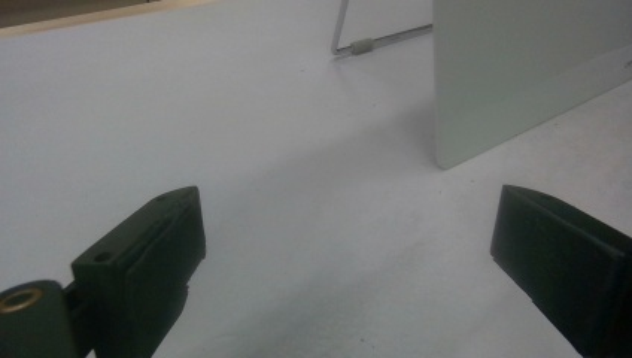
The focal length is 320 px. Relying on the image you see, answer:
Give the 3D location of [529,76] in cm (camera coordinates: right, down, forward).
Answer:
(12.6, -6.0, 18.9)

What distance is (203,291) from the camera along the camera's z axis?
138 millimetres

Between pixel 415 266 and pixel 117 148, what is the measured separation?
184 mm

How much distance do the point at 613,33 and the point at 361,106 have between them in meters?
0.172

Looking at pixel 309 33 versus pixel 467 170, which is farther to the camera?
pixel 309 33

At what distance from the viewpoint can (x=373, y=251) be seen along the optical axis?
0.151 metres

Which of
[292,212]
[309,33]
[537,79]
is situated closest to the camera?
[292,212]

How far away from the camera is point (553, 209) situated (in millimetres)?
70

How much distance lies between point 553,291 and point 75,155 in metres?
0.235

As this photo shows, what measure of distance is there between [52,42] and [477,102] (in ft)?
1.205

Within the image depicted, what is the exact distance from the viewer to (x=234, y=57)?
275 millimetres

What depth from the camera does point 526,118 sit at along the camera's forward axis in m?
0.204

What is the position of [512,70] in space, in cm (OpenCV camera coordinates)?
(11.0, -6.1, 18.0)

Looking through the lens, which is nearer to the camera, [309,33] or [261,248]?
[261,248]

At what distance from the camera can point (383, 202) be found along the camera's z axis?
17.0 centimetres

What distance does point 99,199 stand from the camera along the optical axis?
0.171m

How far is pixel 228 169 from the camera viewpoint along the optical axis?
7.31 inches
